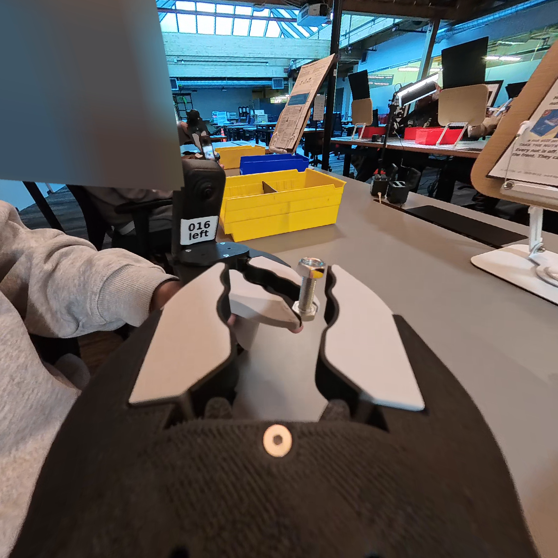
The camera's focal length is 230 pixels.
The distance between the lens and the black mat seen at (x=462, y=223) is 57.7 centimetres.
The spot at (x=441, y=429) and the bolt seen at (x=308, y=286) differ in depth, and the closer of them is the spot at (x=441, y=429).
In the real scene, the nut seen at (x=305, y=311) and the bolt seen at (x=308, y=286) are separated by 2.0 centimetres, point to point.
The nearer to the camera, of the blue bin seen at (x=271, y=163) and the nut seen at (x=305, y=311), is the nut.
